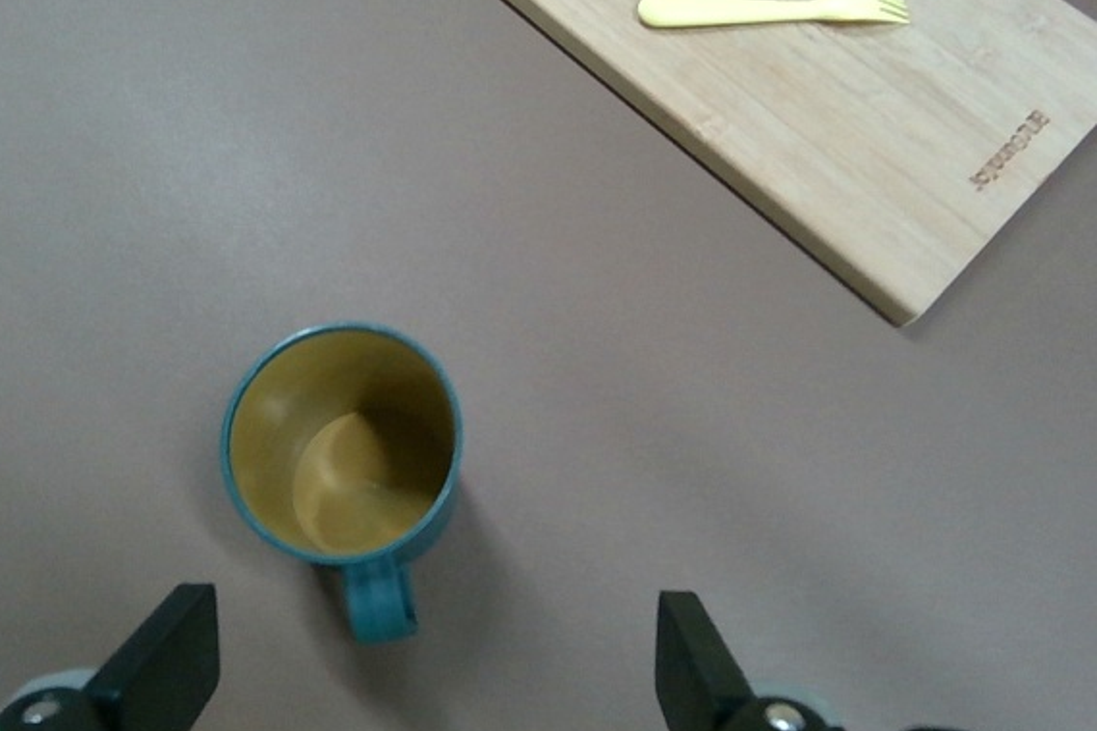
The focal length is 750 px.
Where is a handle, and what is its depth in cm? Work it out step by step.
Position in the image: (378, 585)
Opposite edges: (373, 560), (387, 640)
Apparent size = sqrt((387 - 373)^2 + (640 - 560)^2) = 81 px
Actual size: about 2.7 cm
Depth = focal length * actual size / apparent size = 750 * 2.7 / 81 = 25.0 cm
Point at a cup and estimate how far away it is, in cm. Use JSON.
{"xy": [346, 421], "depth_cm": 34.8}
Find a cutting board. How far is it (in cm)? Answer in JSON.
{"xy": [889, 145], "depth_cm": 39.9}
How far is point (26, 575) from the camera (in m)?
0.324
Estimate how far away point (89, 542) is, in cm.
33.0
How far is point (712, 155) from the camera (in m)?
0.399
